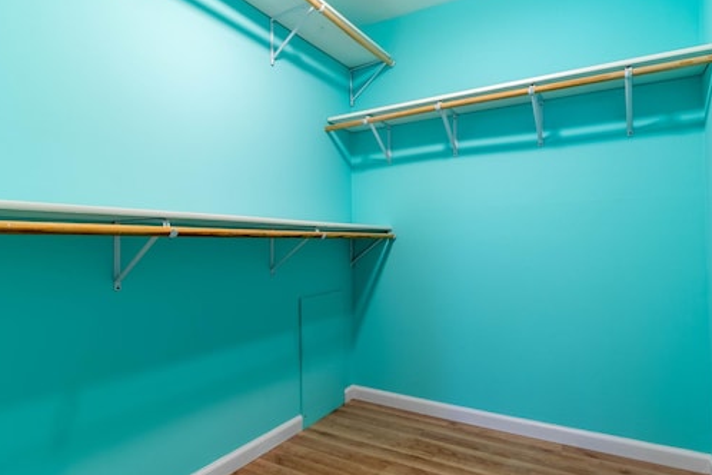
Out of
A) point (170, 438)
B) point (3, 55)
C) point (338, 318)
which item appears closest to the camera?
point (3, 55)

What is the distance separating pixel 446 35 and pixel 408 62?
297 millimetres

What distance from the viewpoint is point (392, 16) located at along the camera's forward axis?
3.08 metres

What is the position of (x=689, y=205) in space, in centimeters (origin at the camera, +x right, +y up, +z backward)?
(167, 16, -228)

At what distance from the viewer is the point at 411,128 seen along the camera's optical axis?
3.00 metres

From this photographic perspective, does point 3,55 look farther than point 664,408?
No

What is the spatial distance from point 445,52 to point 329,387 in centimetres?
237

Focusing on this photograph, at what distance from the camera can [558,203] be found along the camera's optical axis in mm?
2561

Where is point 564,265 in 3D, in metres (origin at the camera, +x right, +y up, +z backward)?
(1.18, -0.16, -2.54)

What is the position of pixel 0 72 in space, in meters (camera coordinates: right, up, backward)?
(-1.14, 0.53, -1.30)

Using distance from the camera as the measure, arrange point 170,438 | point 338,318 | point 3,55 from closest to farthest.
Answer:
1. point 3,55
2. point 170,438
3. point 338,318

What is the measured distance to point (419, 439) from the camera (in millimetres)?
2513

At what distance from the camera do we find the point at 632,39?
94.5 inches

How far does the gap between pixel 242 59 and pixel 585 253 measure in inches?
85.4

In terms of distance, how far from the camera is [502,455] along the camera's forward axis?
7.70ft

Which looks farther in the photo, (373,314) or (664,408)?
(373,314)

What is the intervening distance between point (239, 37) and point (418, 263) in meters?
1.77

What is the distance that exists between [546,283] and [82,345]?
93.3 inches

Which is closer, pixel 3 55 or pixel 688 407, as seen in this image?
pixel 3 55

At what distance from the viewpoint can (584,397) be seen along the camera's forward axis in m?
2.47

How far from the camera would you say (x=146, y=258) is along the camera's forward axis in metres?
1.73

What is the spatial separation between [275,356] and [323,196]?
111 centimetres

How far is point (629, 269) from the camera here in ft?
7.83
